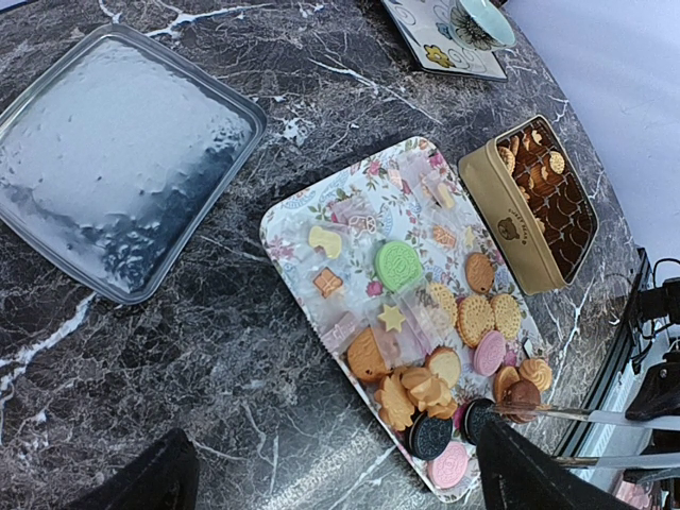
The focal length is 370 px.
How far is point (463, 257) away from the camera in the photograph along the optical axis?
0.341 meters

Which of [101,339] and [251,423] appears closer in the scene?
[101,339]

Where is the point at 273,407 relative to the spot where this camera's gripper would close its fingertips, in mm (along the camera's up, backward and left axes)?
(-50, -142, 42)

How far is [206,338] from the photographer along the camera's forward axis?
22.7cm

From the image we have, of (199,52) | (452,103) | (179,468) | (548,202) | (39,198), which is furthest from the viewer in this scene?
(452,103)

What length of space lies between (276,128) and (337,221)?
9.5 centimetres

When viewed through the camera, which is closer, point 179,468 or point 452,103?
point 179,468

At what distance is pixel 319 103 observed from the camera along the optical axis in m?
0.318

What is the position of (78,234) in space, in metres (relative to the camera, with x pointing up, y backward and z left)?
(0.015, -0.201, 0.167)

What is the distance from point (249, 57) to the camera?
297 mm

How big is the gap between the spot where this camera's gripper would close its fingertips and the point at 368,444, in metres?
0.189

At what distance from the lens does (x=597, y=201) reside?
568 mm

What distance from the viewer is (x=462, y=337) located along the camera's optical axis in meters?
0.311

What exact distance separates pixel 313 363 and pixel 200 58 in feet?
0.891

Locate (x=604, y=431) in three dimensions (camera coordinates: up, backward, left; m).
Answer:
(-0.274, -0.413, -0.428)

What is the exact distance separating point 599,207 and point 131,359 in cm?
75.6

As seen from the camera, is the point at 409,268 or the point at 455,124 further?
the point at 455,124

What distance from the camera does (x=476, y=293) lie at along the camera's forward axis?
1.111 feet

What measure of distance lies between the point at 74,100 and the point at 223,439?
272 mm

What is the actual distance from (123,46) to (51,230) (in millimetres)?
171

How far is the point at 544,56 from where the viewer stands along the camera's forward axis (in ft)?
2.269

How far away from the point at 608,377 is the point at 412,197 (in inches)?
18.22

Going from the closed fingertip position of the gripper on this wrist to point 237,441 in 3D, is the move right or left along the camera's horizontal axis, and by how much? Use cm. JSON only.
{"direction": "left", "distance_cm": 6.5}

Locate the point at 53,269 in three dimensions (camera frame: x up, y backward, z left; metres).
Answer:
(-0.008, -0.191, 0.181)

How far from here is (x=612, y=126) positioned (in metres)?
0.620

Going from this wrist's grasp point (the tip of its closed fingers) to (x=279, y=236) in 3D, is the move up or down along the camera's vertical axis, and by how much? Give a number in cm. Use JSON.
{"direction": "up", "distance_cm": 6.9}

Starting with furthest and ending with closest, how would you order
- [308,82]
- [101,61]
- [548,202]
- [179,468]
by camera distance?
1. [548,202]
2. [308,82]
3. [101,61]
4. [179,468]
